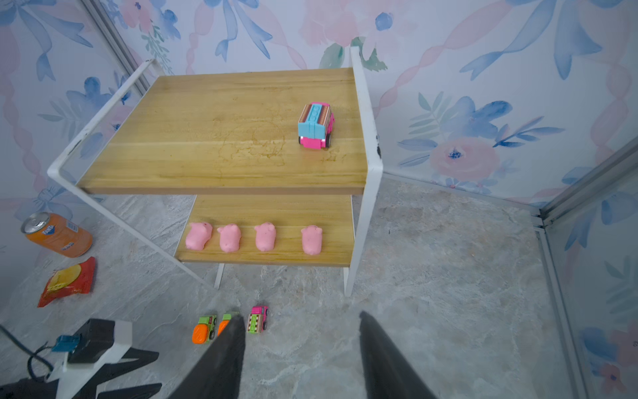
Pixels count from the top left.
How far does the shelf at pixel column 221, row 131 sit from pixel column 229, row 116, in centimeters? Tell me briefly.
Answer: roughly 2.6 cm
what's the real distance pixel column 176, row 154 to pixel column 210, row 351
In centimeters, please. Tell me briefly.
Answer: It comes to 21.4 cm.
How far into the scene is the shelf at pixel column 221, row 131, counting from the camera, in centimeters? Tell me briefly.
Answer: 25.0 cm or so.
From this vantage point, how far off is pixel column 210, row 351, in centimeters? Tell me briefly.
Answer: 6.9 cm, roughly.
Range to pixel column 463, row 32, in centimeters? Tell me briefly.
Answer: About 37.8 cm.
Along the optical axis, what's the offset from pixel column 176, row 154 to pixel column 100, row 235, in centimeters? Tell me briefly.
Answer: My estimate is 35.4 cm.
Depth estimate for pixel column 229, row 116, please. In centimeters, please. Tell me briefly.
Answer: I'd say 26.4 cm.
